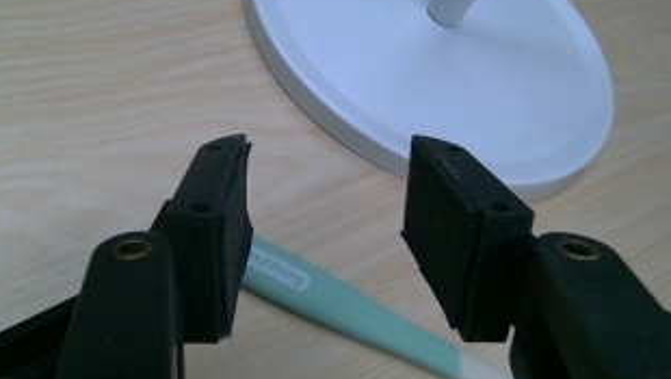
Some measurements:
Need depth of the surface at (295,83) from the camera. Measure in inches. 7.8
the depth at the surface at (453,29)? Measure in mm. 249
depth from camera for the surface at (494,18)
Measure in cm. 26.6
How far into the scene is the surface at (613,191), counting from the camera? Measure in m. 0.246
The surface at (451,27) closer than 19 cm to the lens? No
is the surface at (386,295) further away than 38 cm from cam No
